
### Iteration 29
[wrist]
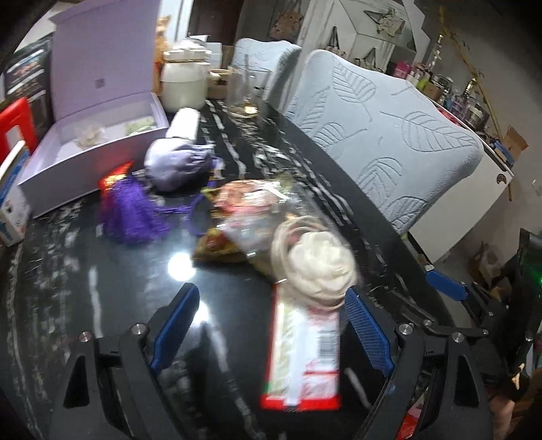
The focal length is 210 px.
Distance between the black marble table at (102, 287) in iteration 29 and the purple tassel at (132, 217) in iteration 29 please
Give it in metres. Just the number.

0.072


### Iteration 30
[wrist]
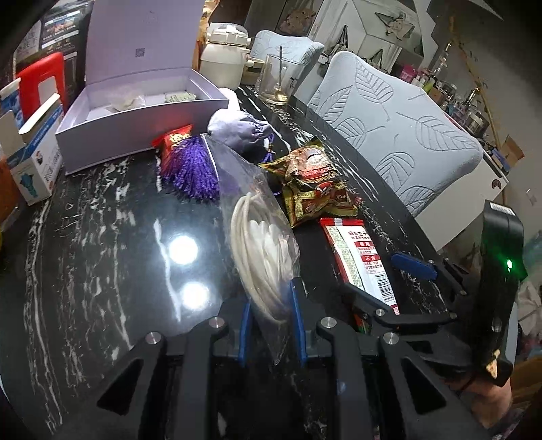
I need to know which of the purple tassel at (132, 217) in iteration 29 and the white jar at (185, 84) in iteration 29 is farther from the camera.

white jar

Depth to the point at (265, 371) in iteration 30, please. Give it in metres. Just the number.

0.117


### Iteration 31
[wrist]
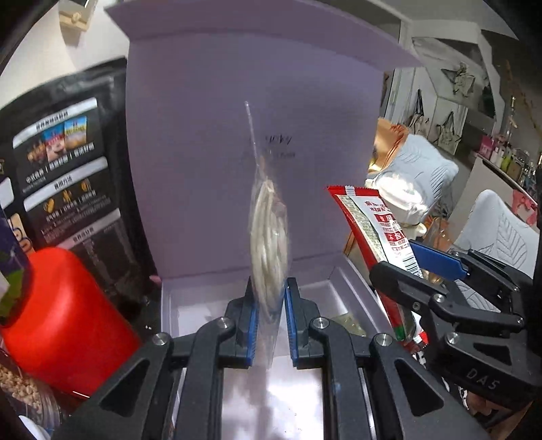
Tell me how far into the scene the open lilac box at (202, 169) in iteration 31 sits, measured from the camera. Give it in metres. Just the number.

0.148

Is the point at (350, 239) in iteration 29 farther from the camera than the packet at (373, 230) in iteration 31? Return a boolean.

true

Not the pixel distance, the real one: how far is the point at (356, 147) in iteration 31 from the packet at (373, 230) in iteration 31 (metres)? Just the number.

0.090

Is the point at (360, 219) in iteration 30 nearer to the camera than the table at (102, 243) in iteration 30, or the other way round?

table at (102, 243) in iteration 30

